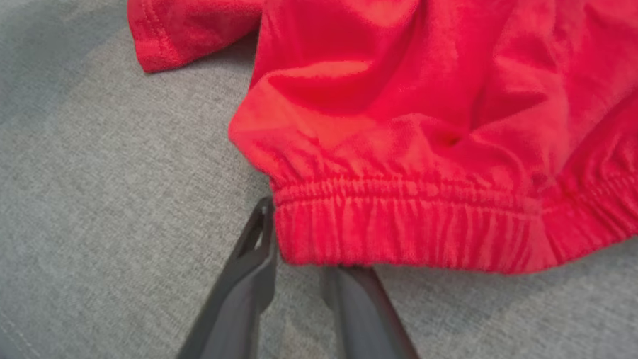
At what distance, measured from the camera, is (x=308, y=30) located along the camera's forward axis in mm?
109

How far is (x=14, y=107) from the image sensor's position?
172mm

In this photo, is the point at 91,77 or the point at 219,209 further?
the point at 91,77

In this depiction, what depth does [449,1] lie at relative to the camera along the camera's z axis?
0.364ft

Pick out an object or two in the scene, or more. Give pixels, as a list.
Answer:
- elastic waistband (398, 229)

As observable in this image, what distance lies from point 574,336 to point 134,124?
18.1cm

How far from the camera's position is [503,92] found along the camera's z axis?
0.340 ft

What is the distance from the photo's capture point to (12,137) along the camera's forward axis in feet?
0.528

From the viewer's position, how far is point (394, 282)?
11.4 cm

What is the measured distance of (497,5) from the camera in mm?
112

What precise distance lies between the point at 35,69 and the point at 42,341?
0.512 ft

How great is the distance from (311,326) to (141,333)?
5.8 cm

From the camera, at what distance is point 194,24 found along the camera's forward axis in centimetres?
15.2

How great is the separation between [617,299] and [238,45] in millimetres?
175

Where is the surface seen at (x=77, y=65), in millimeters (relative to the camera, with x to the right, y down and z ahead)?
(-135, -64, 182)

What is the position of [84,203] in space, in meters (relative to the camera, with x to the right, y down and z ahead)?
(-0.099, 0.010, 0.138)

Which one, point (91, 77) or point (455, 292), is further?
point (91, 77)
